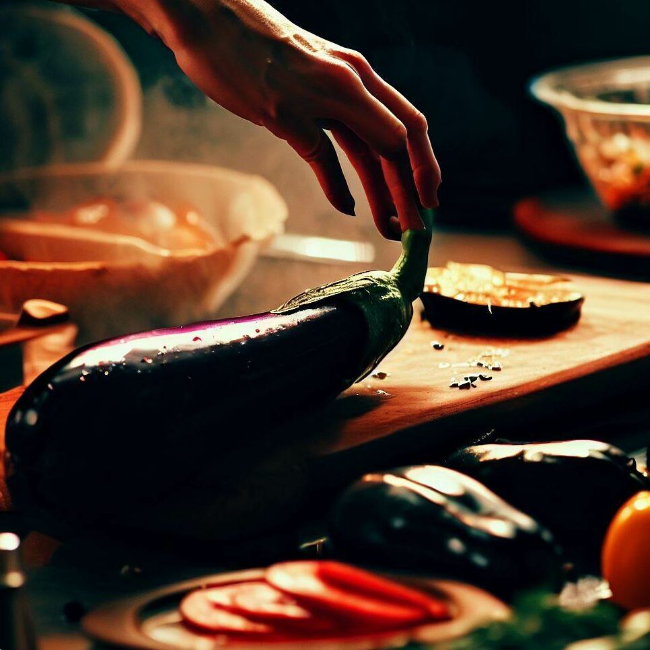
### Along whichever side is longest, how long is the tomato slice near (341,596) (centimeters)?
6.4 cm

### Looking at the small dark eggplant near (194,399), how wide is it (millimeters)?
101 mm

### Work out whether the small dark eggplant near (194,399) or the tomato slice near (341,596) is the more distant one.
The small dark eggplant

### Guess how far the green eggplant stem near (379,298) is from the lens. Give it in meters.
0.862 m

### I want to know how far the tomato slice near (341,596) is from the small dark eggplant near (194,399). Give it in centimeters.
15.8 cm

